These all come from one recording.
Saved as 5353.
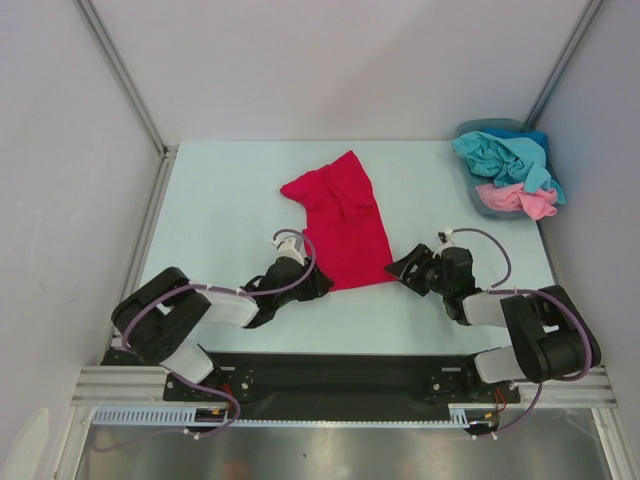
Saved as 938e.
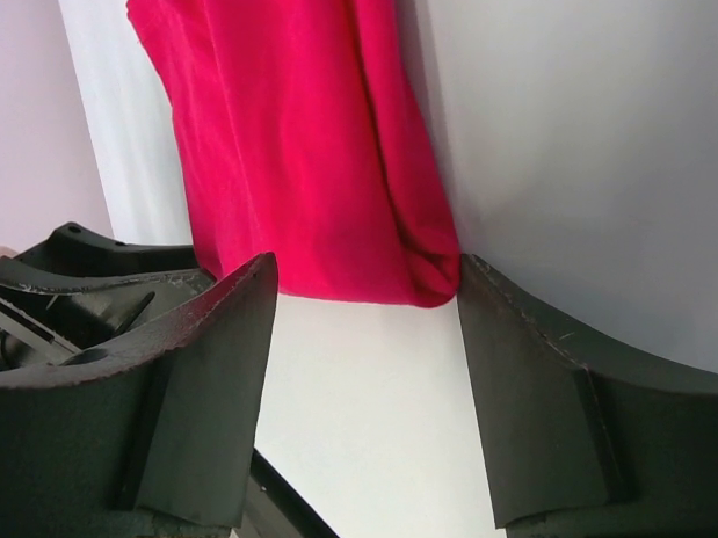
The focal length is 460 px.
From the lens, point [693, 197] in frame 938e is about 98 mm away.
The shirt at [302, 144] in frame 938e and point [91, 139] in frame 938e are 637 mm apart.
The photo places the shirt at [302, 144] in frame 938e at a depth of 173 mm.
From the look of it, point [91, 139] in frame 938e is 669 mm from the camera.
